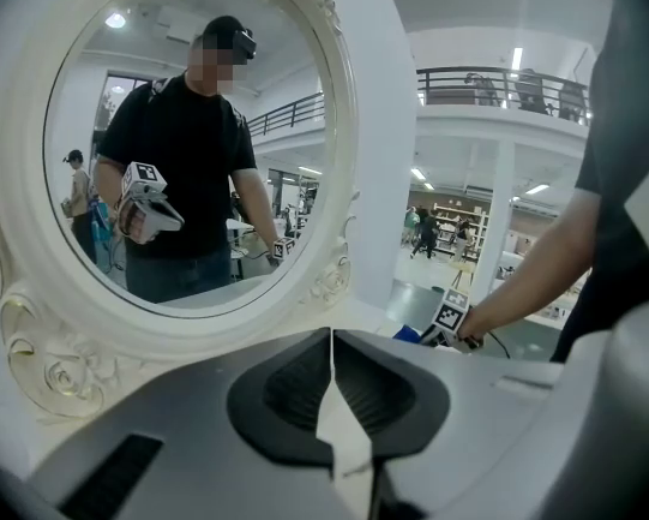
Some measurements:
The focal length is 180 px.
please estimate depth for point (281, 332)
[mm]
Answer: 372mm
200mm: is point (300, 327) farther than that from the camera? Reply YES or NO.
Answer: YES
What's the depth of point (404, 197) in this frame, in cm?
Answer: 91.9cm
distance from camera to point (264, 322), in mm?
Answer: 309mm
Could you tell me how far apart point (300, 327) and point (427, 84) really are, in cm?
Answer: 382.7cm
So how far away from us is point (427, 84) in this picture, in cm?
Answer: 193.4cm
